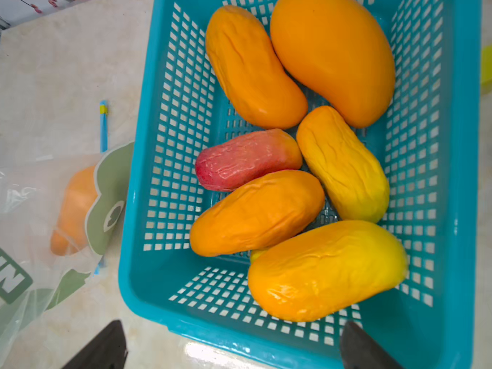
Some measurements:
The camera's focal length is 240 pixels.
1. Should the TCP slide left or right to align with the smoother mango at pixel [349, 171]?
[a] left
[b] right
b
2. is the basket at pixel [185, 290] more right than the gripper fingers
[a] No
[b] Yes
a
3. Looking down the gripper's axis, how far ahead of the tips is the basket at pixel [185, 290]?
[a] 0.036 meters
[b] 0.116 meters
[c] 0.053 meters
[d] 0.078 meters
b
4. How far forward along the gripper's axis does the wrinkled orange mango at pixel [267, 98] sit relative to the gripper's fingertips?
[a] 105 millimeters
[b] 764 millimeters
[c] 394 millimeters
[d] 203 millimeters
d
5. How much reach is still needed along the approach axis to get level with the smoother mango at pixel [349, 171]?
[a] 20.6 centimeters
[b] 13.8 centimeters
b
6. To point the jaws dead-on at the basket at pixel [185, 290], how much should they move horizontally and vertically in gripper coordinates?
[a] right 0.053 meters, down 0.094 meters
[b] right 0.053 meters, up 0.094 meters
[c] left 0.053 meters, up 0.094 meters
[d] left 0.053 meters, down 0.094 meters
d
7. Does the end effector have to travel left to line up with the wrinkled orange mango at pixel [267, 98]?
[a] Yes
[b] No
b
